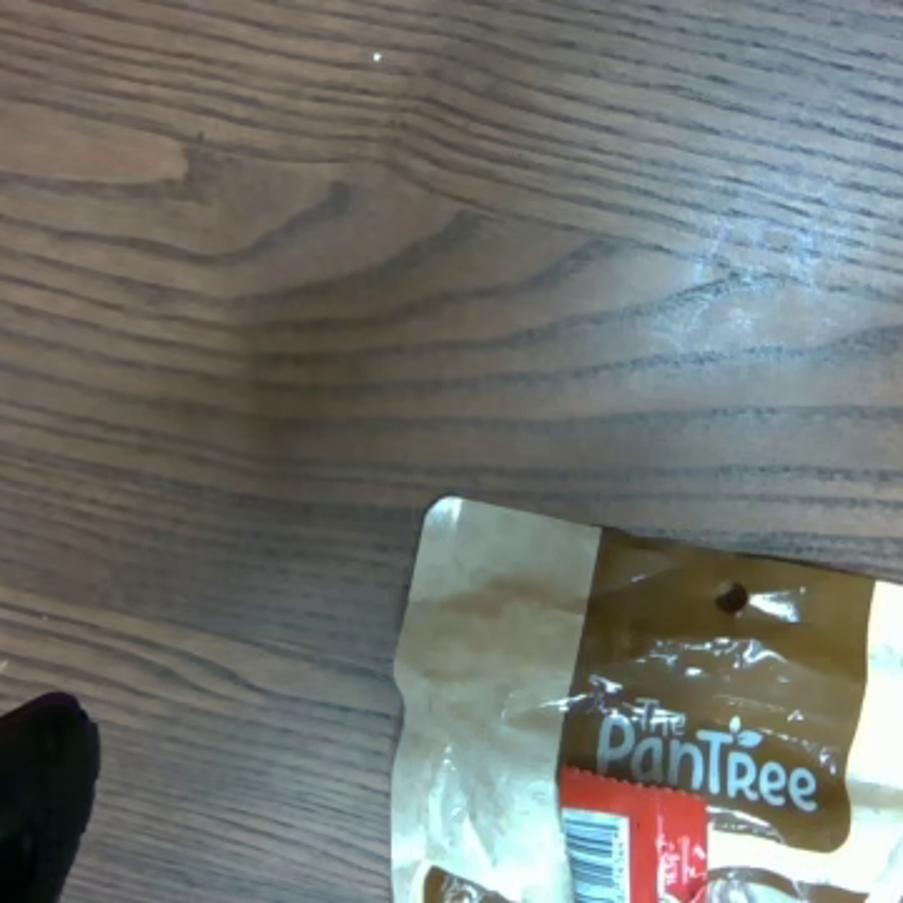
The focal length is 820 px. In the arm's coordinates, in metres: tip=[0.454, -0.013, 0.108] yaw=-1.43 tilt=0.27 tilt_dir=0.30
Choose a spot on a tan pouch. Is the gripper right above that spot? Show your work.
Tan pouch: at (751, 681)
Going straight down, the gripper lands at: (528, 507)
Error right in the image ≈ 0.054 m
Error up in the image ≈ -0.038 m
Image right, in the arm's axes = (cos(yaw), sin(yaw)) = (cos(-1.43), sin(-1.43)) = (0.140, -0.990)
Image up, in the arm's axes = (-sin(yaw), cos(yaw)) = (0.990, 0.140)
Move = error right × image right + error up × image up = 0.054 × (0.140, -0.990) + (-0.038) × (0.990, 0.140) = (-0.030, -0.059) m
New position = tip + move = (0.454, -0.013) + (-0.030, -0.059) = (0.424, -0.072) m
Distance to move = √((-0.030)² + (-0.059)²) = 0.066 m
Lined up (within 0.02 m)? 0.066 ≥ 0.02, so no
